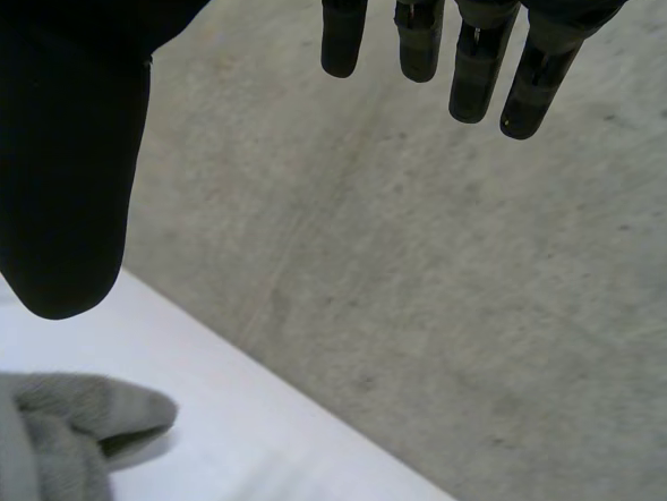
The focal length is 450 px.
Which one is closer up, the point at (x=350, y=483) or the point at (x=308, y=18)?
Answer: point at (x=350, y=483)
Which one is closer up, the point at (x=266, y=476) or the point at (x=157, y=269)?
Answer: point at (x=266, y=476)
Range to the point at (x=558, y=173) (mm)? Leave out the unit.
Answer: 612
